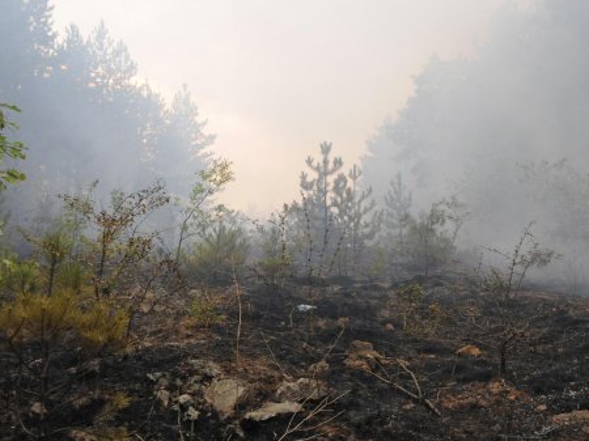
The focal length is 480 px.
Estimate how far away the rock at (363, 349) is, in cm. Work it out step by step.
Endpoints: (348, 352), (381, 355)
Physical size ≈ 37.5 cm
Size in the image = √((381 − 348)² + (355 − 352)²) = 33 px
Depth = focal length × physical size ÷ size in the image = 480 × 37.5 ÷ 33 = 545.5 cm
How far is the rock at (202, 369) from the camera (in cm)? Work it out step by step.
Endpoints: (187, 363), (222, 373)
Physical size ≈ 31.4 cm
Size in the image = √((222 − 187)² + (373 − 363)²) = 36 px
Depth = focal length × physical size ÷ size in the image = 480 × 31.4 ÷ 36 = 418.7 cm
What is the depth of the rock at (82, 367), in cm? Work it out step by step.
Endpoints: (68, 369), (101, 367)
Physical size ≈ 27.2 cm
Size in the image = √((101 − 68)² + (369 − 367)²) = 33 px
Depth = focal length × physical size ÷ size in the image = 480 × 27.2 ÷ 33 = 395.6 cm
